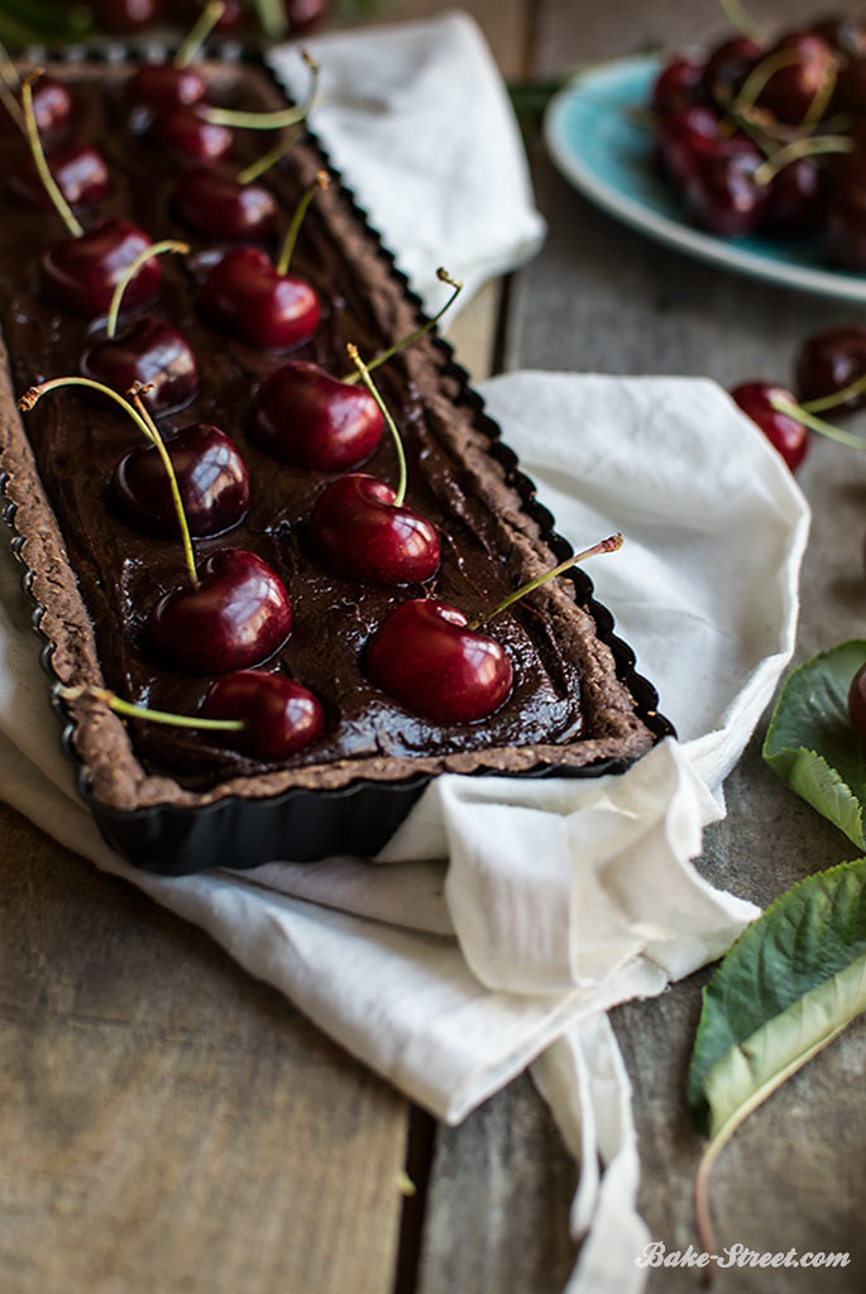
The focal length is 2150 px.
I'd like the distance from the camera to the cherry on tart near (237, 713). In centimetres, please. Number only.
36.0
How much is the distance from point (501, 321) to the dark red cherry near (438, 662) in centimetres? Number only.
20.4
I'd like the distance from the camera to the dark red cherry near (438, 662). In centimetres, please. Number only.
36.8
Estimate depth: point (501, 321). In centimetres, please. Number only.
55.2
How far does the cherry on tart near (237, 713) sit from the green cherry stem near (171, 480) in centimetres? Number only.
5.2
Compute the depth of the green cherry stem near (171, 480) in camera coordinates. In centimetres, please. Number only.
38.7
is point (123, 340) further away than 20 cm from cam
Yes
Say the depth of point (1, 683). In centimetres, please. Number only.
38.8
